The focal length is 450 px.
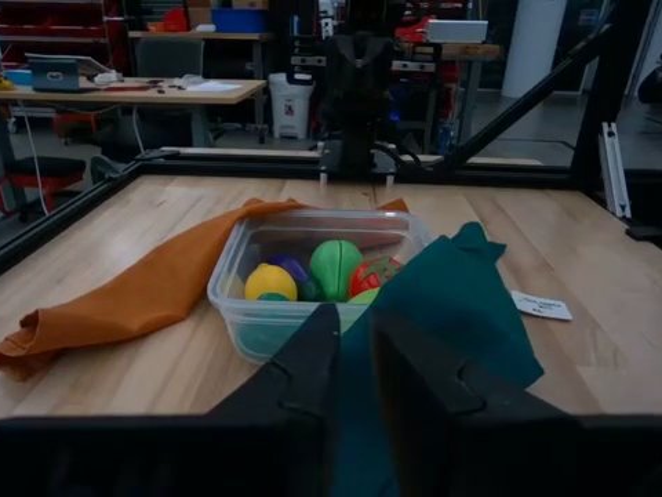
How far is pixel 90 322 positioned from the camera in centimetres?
32.6

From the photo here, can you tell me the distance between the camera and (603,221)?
0.625m

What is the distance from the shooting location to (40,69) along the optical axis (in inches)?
82.65

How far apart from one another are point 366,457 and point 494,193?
563 mm

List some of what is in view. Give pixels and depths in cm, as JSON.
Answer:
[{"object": "tupperware", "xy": [261, 327], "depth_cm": 30.1}]

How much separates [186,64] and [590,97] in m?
2.773

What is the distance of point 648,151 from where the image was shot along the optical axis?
3.898 metres

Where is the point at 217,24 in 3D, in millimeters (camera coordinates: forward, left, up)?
(4274, 1102, 2164)

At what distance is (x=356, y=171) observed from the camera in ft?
2.423

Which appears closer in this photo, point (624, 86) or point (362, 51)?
point (362, 51)

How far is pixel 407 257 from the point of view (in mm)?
434

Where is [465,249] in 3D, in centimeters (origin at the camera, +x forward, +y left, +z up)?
(46.0, -13.6, -0.1)

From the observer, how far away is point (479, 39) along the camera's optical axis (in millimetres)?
2282

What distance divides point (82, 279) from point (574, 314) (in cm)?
47.7

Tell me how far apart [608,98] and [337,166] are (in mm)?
411

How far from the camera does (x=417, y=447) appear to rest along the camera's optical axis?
74mm

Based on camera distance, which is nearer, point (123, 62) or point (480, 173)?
point (480, 173)

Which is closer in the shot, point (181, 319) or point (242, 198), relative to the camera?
point (181, 319)
